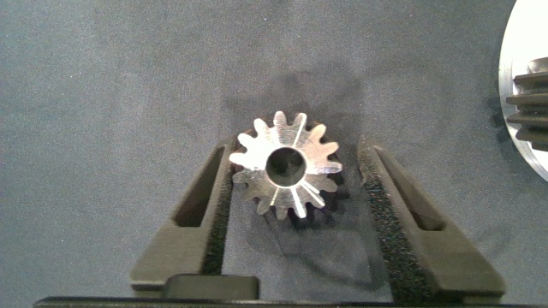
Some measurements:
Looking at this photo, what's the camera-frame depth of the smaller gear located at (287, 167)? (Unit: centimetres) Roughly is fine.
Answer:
Approximately 12 cm
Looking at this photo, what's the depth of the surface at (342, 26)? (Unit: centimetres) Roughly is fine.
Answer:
Approximately 12 cm
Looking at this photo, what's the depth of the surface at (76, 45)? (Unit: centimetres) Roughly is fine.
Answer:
Approximately 12 cm
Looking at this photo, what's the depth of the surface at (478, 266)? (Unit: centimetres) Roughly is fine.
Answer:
Approximately 7 cm
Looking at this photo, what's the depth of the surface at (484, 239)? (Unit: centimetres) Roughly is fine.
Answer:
Approximately 13 cm
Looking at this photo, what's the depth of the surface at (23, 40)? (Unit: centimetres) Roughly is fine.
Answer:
Approximately 13 cm
